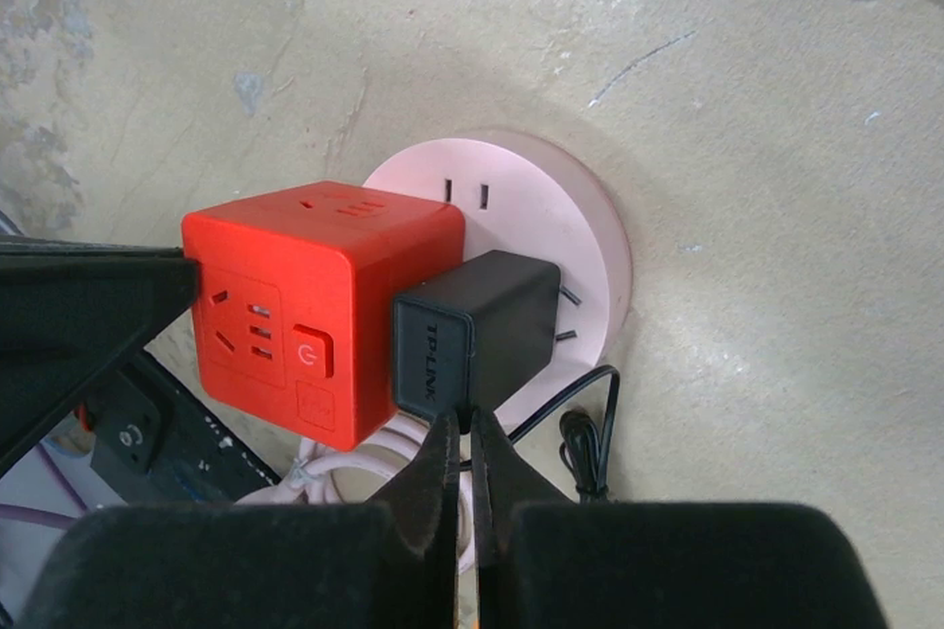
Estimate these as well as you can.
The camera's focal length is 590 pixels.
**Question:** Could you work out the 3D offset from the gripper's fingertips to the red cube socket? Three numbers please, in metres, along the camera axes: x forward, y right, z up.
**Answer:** -0.008, -0.039, 0.041

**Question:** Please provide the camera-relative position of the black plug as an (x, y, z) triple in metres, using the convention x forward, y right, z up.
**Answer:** 0.139, 0.000, 0.000

